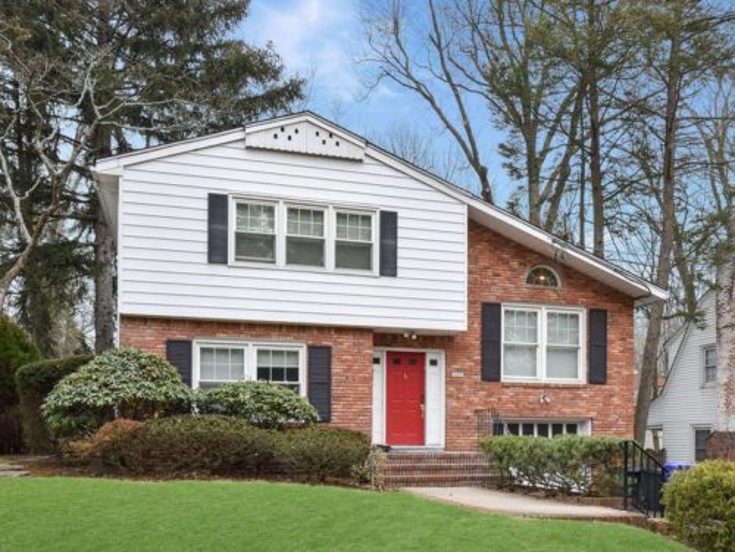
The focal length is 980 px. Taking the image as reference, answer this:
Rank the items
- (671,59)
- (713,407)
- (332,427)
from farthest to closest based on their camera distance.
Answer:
(713,407), (671,59), (332,427)

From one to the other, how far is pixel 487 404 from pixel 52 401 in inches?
334

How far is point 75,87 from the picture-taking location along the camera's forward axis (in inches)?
908

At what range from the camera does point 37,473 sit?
15.0 metres

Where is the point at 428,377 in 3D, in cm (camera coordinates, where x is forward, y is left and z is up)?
(1961, -122, -204)

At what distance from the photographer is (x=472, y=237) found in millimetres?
20170

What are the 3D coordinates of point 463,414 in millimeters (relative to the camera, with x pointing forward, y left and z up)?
(19507, -1925, -2762)

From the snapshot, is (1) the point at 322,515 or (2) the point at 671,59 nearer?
(1) the point at 322,515

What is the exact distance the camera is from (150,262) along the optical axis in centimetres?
1725

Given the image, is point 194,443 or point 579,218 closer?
point 194,443

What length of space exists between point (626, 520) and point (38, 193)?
1861 cm

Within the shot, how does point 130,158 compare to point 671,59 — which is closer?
point 130,158

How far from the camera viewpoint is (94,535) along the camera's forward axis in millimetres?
9852

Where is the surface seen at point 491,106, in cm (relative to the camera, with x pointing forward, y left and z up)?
(2837, -361, 492)

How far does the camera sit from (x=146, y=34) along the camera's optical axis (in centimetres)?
2689

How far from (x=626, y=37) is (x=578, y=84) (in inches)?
87.8

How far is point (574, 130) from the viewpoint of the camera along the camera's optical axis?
1087 inches

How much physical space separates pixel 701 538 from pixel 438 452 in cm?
707

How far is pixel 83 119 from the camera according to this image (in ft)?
83.7

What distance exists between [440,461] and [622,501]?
11.4 feet

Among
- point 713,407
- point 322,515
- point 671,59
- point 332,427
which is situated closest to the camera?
point 322,515

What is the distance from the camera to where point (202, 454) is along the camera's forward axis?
569 inches

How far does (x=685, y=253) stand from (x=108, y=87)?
54.4 ft
